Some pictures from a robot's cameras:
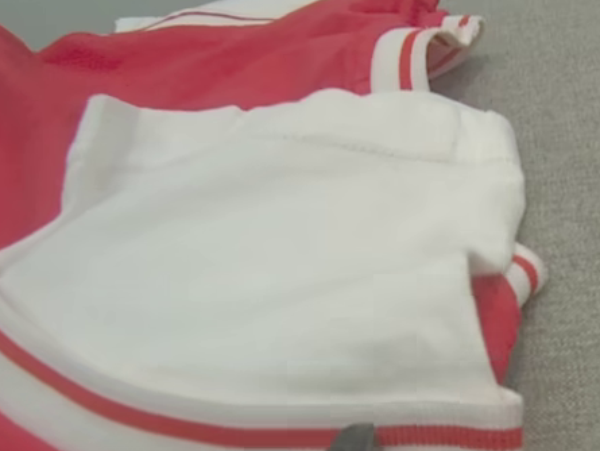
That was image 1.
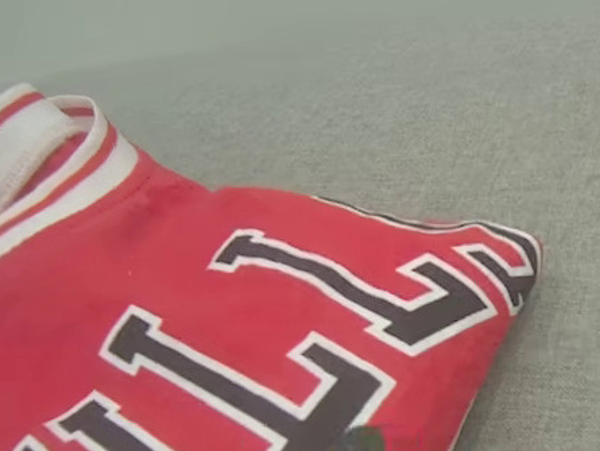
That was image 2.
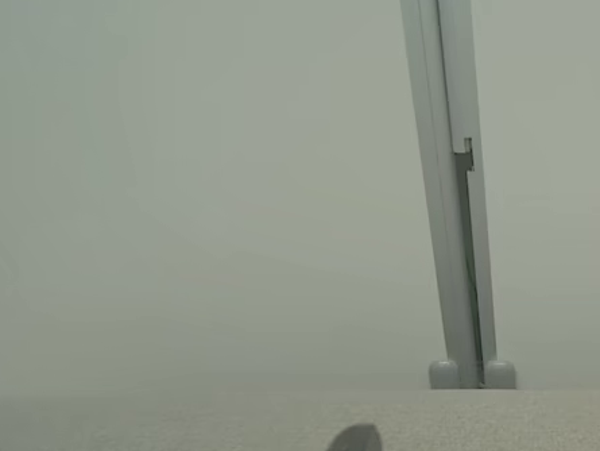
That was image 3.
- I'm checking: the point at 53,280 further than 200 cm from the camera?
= No.
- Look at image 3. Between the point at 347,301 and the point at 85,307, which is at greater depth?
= point at 85,307
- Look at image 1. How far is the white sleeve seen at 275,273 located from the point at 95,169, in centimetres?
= 6.8
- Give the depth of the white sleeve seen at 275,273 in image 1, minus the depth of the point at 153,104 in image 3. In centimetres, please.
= -74.1
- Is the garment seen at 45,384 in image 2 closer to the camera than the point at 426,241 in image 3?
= Yes.
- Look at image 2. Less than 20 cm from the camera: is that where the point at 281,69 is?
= No.
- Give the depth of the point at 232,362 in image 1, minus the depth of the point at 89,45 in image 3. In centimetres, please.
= -77.6
